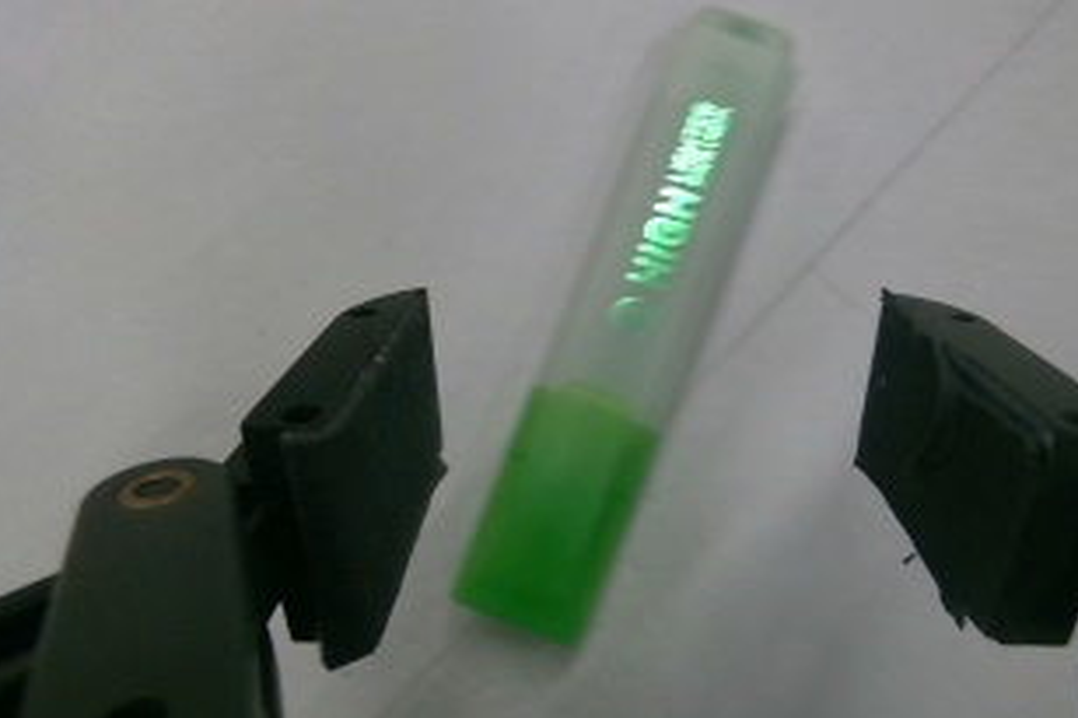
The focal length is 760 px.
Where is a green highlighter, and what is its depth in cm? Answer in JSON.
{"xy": [642, 306], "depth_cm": 13.2}
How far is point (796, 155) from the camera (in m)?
0.150
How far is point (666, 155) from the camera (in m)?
0.136
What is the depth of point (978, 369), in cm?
8.7
